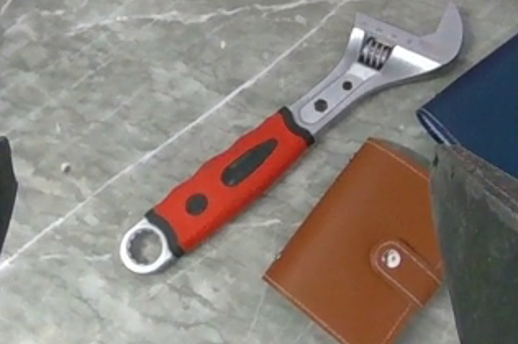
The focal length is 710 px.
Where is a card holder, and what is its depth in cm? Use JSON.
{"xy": [356, 267], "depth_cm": 38.7}
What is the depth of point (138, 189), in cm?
45.0
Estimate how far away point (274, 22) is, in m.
0.48
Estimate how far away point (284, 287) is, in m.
0.39
